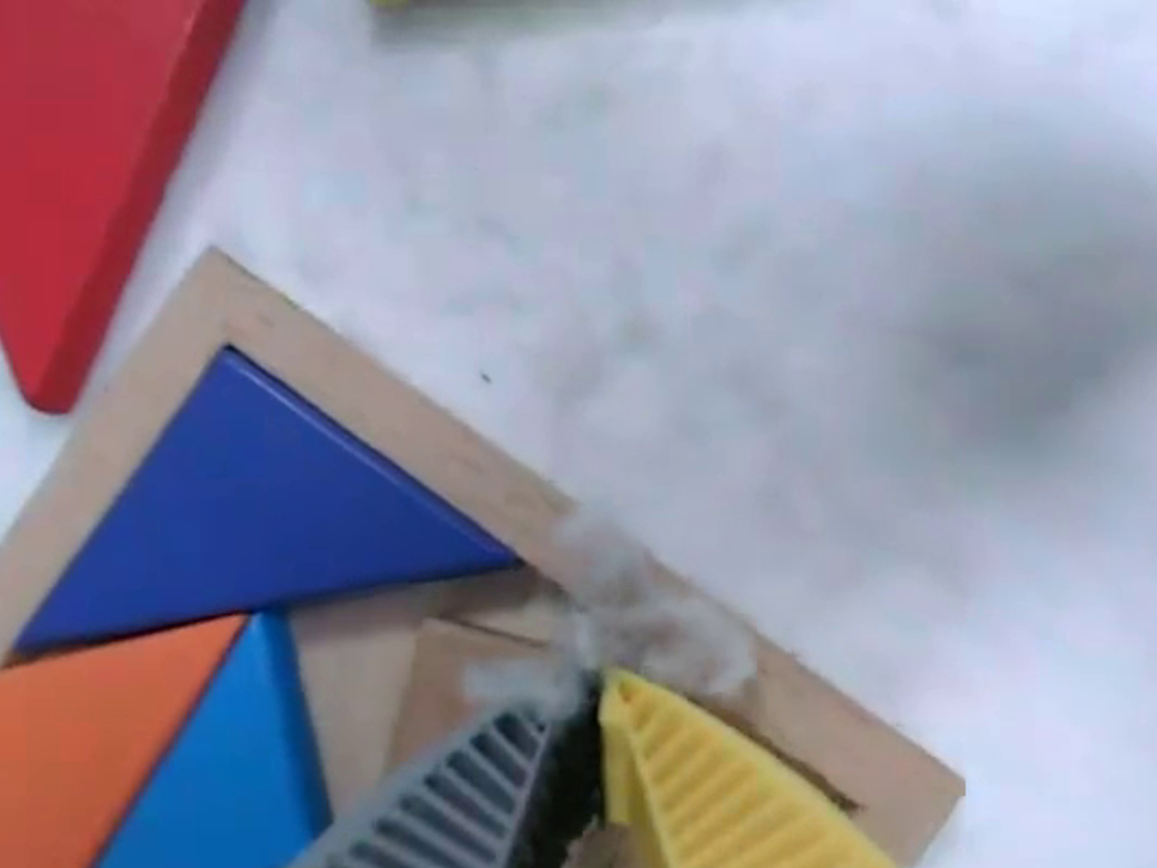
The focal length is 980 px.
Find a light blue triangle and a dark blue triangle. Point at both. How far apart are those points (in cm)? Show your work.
Light blue triangle: pixel (227, 777), depth: about 12.8 cm
Dark blue triangle: pixel (240, 507), depth: about 12.9 cm
Gap across the image: about 3.5 cm
Depth gap = 12.9 - 12.8 = 0.1 cm
Distance = sqrt(gap across the image^2 + depth gap^2) = sqrt(3.5^2 + 0.1^2) = 3.5 cm
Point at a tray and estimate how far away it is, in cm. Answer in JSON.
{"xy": [834, 725], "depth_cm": 12.5}
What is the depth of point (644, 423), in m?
0.136
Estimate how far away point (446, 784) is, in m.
0.102
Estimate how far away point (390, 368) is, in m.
0.129
